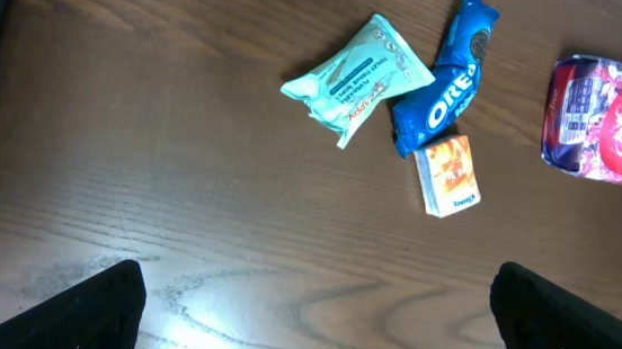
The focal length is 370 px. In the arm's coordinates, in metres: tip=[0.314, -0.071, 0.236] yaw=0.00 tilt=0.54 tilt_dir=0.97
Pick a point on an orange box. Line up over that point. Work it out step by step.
Orange box: pixel (444, 162)
Where the gripper would land: (226, 185)
Offset right in the image ~ 0.206 m
Offset up in the image ~ 0.021 m
Image right, in the arm's axes = (cos(yaw), sin(yaw)) = (cos(0.00), sin(0.00)) = (1.000, 0.000)
Image up, in the arm's axes = (-sin(yaw), cos(yaw)) = (0.000, 1.000)
Move = offset right * image right + offset up * image up = 0.206 * (1.000, 0.000) + 0.021 * (0.000, 1.000) = (0.206, 0.021) m
New position = tip + move = (0.314, -0.071) + (0.206, 0.021) = (0.520, -0.050) m
Distance to move = sqrt(0.206**2 + 0.021**2) = 0.207 m
Lined up before the move (within 0.02 m)? 0.207 >= 0.02, so no
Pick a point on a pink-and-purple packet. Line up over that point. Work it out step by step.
Pink-and-purple packet: pixel (607, 95)
Where the gripper would land: (226, 185)
Offset right in the image ~ 0.390 m
Offset up in the image ~ 0.094 m
Image right, in the arm's axes = (cos(yaw), sin(yaw)) = (cos(0.00), sin(0.00)) = (1.000, 0.000)
Image up, in the arm's axes = (-sin(yaw), cos(yaw)) = (0.000, 1.000)
Move = offset right * image right + offset up * image up = 0.390 * (1.000, 0.000) + 0.094 * (0.000, 1.000) = (0.390, 0.094) m
New position = tip + move = (0.314, -0.071) + (0.390, 0.094) = (0.704, 0.023) m
Distance to move = sqrt(0.390**2 + 0.094**2) = 0.401 m
Lined up before the move (within 0.02 m)? 0.401 >= 0.02, so no
